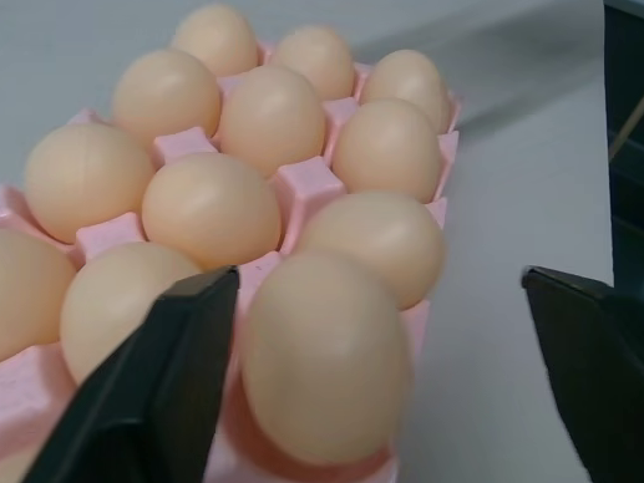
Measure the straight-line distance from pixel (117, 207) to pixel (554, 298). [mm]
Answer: 119mm
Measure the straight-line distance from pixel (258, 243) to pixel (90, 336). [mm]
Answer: 51mm
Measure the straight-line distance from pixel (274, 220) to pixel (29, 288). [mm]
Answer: 67mm
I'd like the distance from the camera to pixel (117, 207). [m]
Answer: 0.146m
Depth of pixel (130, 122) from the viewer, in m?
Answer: 0.176m
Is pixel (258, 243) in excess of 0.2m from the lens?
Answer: no
